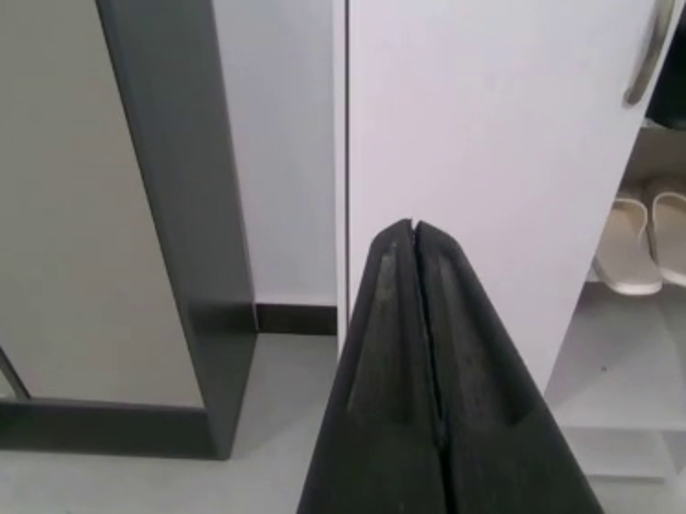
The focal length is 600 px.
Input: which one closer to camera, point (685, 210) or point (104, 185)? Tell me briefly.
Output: That would be point (104, 185).
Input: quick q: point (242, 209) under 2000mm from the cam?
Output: yep
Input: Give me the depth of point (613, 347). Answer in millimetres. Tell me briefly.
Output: About 898mm.
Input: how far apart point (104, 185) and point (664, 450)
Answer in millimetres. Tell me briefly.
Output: About 859mm, straight-line.
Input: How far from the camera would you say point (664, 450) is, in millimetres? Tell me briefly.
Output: Somewhere near 907mm.
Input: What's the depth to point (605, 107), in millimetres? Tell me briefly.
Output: 485mm.
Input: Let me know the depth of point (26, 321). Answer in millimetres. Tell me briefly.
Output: 729mm, roughly.
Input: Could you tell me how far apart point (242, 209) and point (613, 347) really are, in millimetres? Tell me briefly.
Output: ~593mm
